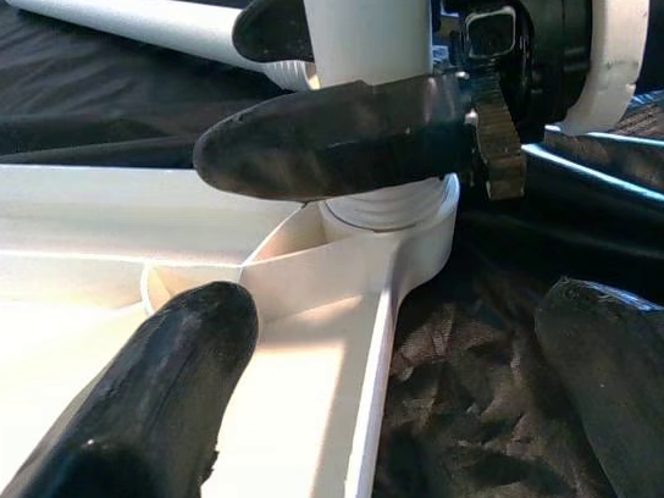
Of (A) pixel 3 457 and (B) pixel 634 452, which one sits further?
(A) pixel 3 457

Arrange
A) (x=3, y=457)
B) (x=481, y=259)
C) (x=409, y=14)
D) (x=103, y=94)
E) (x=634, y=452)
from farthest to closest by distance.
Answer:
1. (x=103, y=94)
2. (x=481, y=259)
3. (x=3, y=457)
4. (x=409, y=14)
5. (x=634, y=452)

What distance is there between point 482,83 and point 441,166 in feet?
0.070

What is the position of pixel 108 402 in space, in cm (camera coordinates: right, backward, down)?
(-2.7, -6.2, 1.9)

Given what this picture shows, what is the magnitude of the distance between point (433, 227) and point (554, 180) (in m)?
0.063

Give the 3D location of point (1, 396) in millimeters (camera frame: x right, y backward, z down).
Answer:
(-106, -164, 47)

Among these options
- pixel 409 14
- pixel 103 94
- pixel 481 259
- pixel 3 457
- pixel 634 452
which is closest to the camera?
pixel 634 452

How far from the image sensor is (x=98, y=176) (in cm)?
19.1

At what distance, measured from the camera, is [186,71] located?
307 mm

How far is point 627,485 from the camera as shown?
0.071 meters

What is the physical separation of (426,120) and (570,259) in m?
0.106

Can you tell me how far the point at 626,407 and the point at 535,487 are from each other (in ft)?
0.262

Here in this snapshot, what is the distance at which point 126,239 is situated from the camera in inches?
7.87

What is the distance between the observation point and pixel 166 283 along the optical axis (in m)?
0.165

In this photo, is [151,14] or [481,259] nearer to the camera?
[481,259]

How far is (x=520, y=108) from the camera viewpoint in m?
0.120

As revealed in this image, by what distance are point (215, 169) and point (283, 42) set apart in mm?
63

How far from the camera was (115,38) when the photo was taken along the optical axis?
0.356 metres

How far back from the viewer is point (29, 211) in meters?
0.207

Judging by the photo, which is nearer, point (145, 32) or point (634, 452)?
point (634, 452)

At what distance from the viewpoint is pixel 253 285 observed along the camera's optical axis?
0.163 m

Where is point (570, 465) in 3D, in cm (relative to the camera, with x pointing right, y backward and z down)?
(6.9, -13.8, 6.3)

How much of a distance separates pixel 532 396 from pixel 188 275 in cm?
11.6
